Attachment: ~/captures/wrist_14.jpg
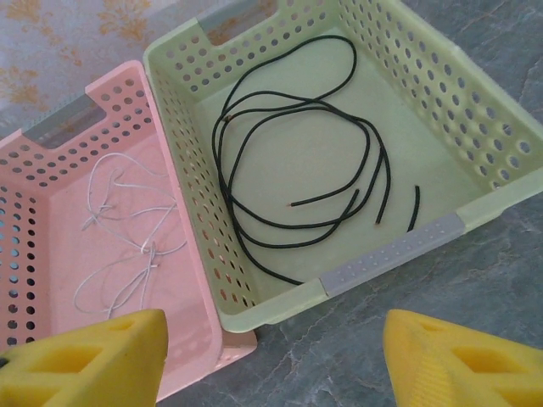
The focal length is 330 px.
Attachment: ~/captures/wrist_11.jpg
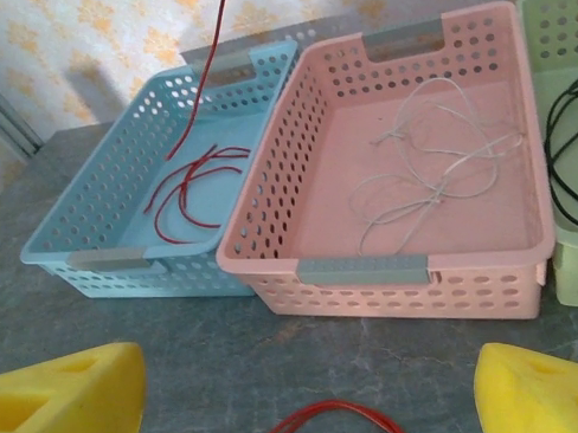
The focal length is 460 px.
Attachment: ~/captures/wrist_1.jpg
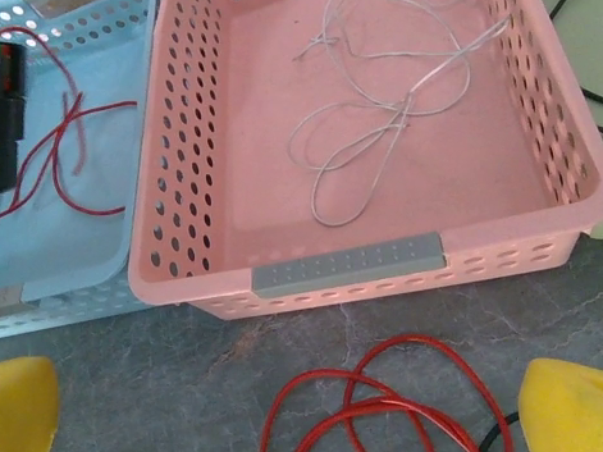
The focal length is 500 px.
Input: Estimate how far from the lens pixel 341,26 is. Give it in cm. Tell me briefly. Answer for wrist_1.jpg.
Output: Somewhere near 37.3 centimetres.
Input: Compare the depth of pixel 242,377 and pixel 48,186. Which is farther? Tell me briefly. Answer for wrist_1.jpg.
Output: Pixel 48,186 is more distant.
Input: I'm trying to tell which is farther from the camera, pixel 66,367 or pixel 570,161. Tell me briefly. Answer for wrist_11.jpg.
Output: Pixel 570,161 is further away.
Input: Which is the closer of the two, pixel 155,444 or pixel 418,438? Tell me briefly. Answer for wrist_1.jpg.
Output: It's pixel 418,438.
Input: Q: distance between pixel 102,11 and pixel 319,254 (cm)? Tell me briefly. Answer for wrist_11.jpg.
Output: It comes to 44.9 centimetres.
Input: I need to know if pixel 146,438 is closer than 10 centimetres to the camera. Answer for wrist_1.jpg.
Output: no
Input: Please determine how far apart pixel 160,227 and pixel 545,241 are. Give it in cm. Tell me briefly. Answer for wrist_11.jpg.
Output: 38.0 centimetres
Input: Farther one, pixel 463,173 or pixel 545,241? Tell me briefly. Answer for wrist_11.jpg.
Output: Pixel 463,173 is further.
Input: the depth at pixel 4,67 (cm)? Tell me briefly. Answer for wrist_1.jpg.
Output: Estimated at 20.7 centimetres.
